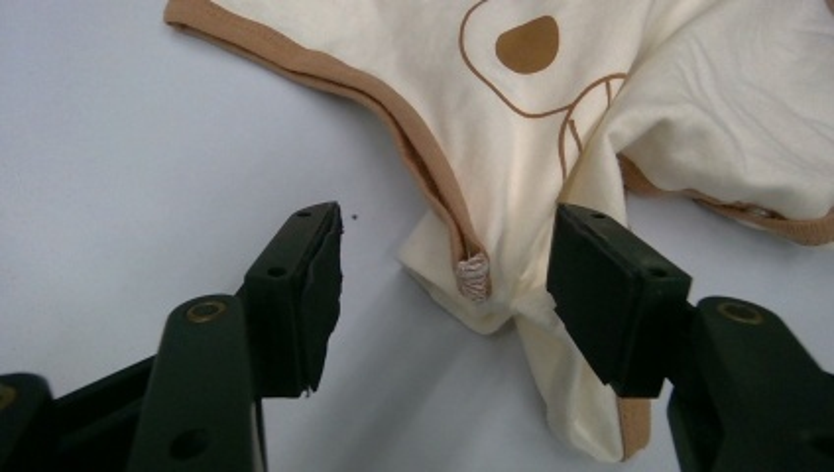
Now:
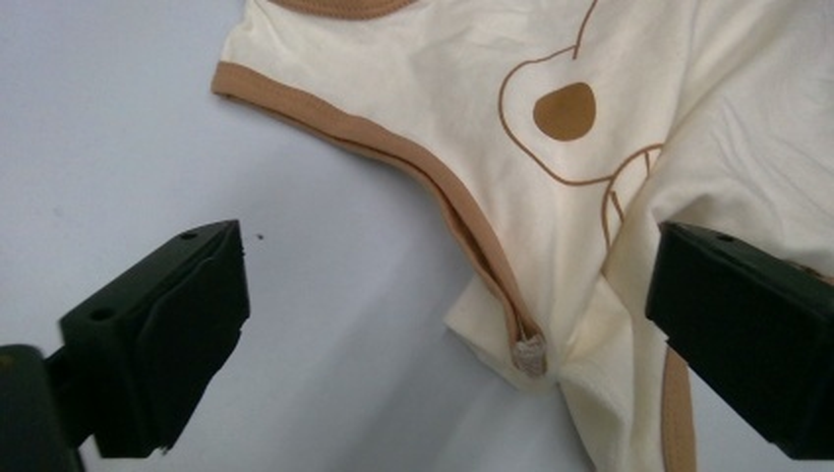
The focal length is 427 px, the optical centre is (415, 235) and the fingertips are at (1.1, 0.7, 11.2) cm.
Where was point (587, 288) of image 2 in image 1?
[541, 218]
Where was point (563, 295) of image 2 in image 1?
[516, 226]
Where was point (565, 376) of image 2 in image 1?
[518, 309]
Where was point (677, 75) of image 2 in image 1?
[643, 5]
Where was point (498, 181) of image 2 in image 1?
[455, 112]
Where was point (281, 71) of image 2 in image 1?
[239, 3]
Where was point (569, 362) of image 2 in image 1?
[522, 296]
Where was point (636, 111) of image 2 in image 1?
[599, 40]
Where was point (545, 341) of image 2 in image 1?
[489, 261]
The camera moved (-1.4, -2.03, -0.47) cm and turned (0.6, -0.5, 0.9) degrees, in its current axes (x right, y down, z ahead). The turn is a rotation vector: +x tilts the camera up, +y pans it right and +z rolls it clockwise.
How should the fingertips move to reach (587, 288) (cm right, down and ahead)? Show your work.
In image 1: (541, 218)
Lens distortion: small
With the camera's turn undone = (541, 218) rotated by (-0.6, 0.5, -0.9) degrees = (545, 220)
Parallax in y = 220 - 288 = -68 px
Pixels from centre = 220 - 235 = -15 px
Depth = (focal length * move down - pixels from centre * move ahead) / parallax = (427 * (-2.03) - (-15) * (-0.47)) / (-68) = (-866.81 - 7.05) / (-68) = -873.86 / (-68) = 12.9 cm
Right of the camera = (x - centre x) * depth / focal length = (587 - 415) * 12.9 / 427 = 5.2 cm
Down from the camera = (y - centre y) * depth / focal length = (288 - 235) * 12.9 / 427 = 1.6 cm
Offset = (right, down, depth) - fingertips = (5.2, 1.6, 12.9) - (1.1, 0.7, 11.2) = (4.1, 0.9, 1.7) cm
If I closed now, would that point be between the fingertips? maybe
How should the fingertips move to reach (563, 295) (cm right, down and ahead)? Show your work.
In image 1: (516, 226)
Lens distortion: small
With the camera's turn undone = (516, 226) rotated by (-0.6, 0.5, -0.9) degrees = (520, 229)
Parallax in y = 229 - 295 = -66 px
Pixels from centre = 229 - 235 = -6 px
Depth = (focal length * move down - pixels from centre * move ahead) / parallax = (427 * (-2.03) - (-6) * (-0.47)) / (-66) = (-866.81 - 2.82) / (-66) = -869.63 / (-66) = 13.2 cm
Right of the camera = (x - centre x) * depth / focal length = (563 - 415) * 13.2 / 427 = 4.6 cm
Down from the camera = (y - centre y) * depth / focal length = (295 - 235) * 13.2 / 427 = 1.9 cm
Offset = (right, down, depth) - fingertips = (4.6, 1.9, 13.2) - (1.1, 0.7, 11.2) = (3.5, 1.2, 2.0) cm
If I closed now, would that point be between the fingertips? maybe
